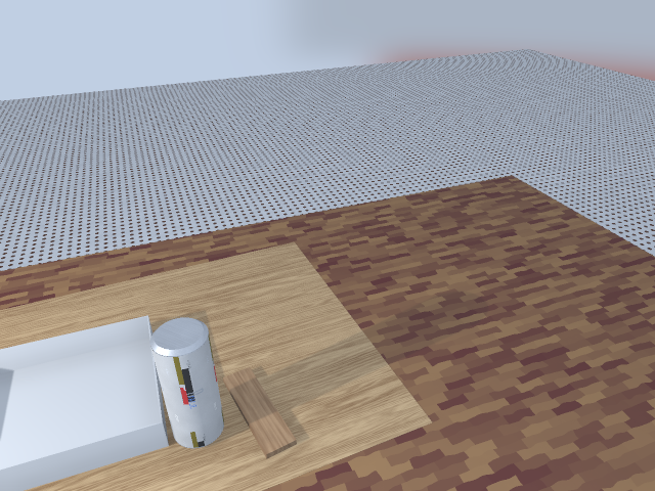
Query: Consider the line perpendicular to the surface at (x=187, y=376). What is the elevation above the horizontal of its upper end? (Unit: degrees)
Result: 0°
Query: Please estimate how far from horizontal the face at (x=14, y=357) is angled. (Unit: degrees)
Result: 90°
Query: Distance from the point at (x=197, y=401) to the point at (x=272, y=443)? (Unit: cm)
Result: 9 centimetres
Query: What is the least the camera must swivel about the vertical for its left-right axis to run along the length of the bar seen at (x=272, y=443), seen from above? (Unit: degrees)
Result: 59°
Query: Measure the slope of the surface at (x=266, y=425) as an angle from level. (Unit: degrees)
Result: 0°
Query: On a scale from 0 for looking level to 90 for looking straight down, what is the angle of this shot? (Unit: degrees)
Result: 31°
